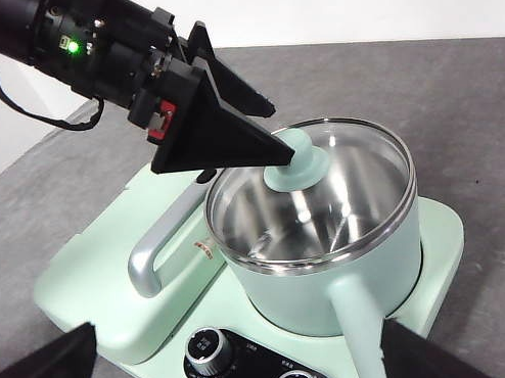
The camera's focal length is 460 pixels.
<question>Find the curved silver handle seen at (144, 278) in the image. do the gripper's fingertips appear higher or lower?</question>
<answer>In the image, the gripper's fingertips appear lower than the curved silver handle seen at (144, 278).</answer>
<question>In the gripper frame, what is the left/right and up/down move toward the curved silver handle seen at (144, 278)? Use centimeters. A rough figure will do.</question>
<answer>Go 8 centimeters left and 11 centimeters down.</answer>
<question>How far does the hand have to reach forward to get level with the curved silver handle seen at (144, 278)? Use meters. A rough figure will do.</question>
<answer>About 0.24 meters.</answer>
